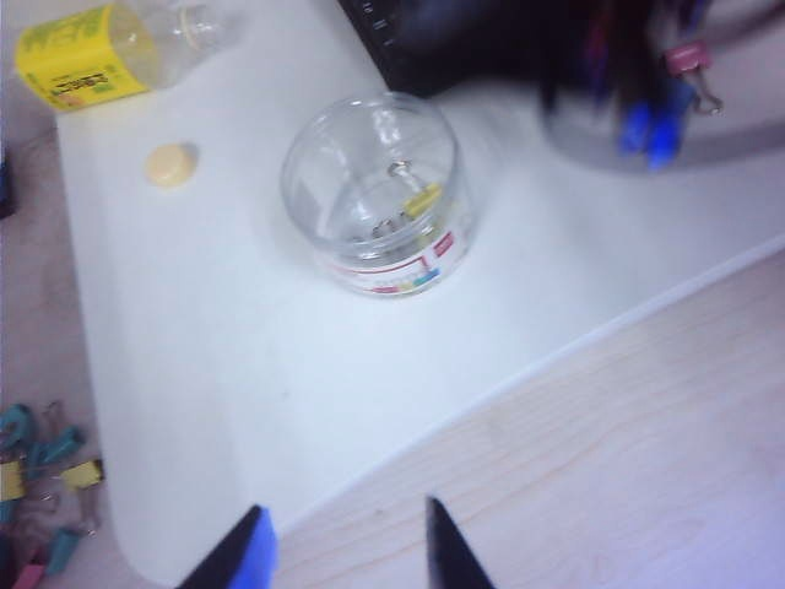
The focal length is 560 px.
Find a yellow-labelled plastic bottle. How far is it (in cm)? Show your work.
Pixel: (118, 49)
Opposite edges: (19, 74), (219, 24)
Size in pixels = √((219 − 19)² + (74 − 24)²) = 206 px
Real size ≈ 16.1 cm
Depth = focal length × real size / size in pixels = 560 × 16.1 / 206 = 43.8 cm
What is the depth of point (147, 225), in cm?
40.9
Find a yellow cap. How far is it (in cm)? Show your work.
Pixel: (169, 165)
Opposite edges: (146, 165), (194, 165)
Size in pixels = 194 − 146 = 48 px
Real size ≈ 3.5 cm
Depth = focal length × real size / size in pixels = 560 × 3.5 / 48 = 40.8 cm
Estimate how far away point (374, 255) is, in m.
0.287
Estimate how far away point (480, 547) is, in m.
0.324
